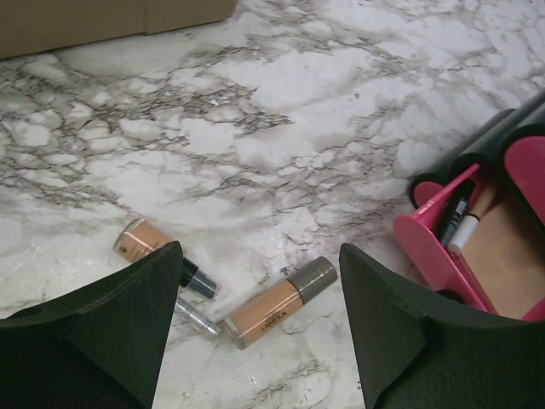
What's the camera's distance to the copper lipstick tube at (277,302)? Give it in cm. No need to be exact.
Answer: 30 cm
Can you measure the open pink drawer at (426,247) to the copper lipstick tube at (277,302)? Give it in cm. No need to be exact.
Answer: 14 cm
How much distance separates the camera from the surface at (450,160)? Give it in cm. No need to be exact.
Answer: 37 cm
